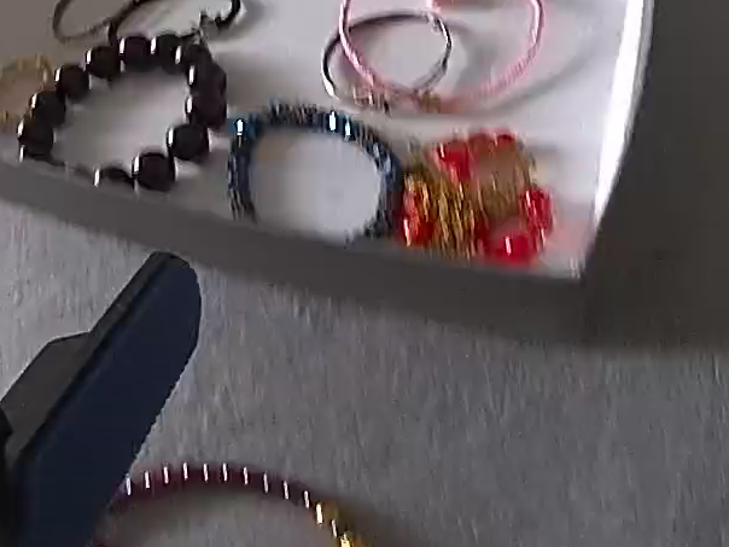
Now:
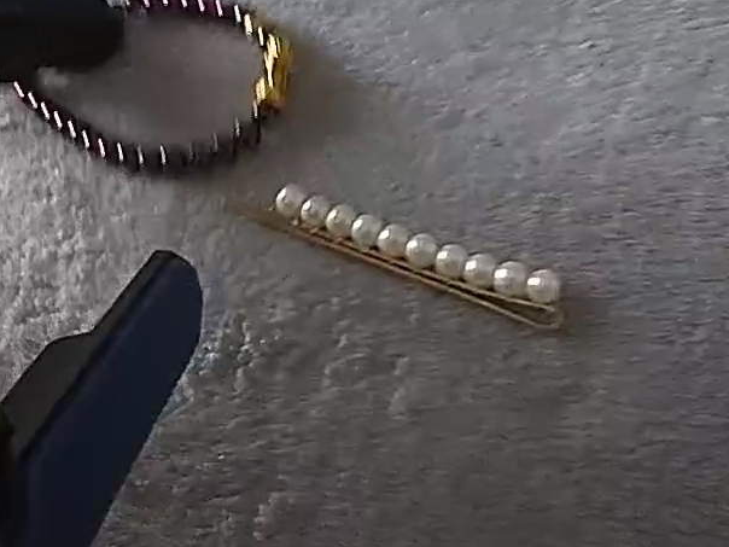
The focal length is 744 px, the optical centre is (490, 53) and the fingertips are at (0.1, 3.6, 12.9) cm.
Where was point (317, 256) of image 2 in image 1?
out of view
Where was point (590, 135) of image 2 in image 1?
out of view
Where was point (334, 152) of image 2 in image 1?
out of view
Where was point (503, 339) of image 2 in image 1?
out of view
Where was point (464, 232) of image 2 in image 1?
out of view
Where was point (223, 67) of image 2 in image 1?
[283, 543]
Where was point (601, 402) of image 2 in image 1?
out of view
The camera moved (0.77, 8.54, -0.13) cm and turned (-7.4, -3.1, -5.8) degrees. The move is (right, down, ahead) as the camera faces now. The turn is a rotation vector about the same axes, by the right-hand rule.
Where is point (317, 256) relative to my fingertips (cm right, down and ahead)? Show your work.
Match in image 1: out of view, so can't triangulate
Depth ≈ 13.0 cm
Right of the camera ≈ -3.2 cm
Down from the camera ≈ 3.7 cm
From the fingertips = (right, down, depth) - fingertips = (-3.2, 3.7, 13.0) - (0.1, 3.6, 12.9) = (-3.3, 0.1, 0.1) cm
Is that point where the fingertips would close? maybe
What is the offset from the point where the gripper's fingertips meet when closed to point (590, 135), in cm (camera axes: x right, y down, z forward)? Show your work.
Match in image 1: out of view, so can't triangulate
Depth ≈ 14.6 cm
Right of the camera = (x - centre x) · depth / focal length = (590 - 490) · 14.6 / 744 = 2.0 cm
Down from the camera = (y - centre y) · depth / focal length = (135 - 53) · 14.6 / 744 = 1.6 cm
From the fingertips = (right, down, depth) - fingertips = (2.0, 1.6, 14.6) - (0.1, 3.6, 12.9) = (1.9, -2.0, 1.7) cm
Is that point where the fingertips would close? no
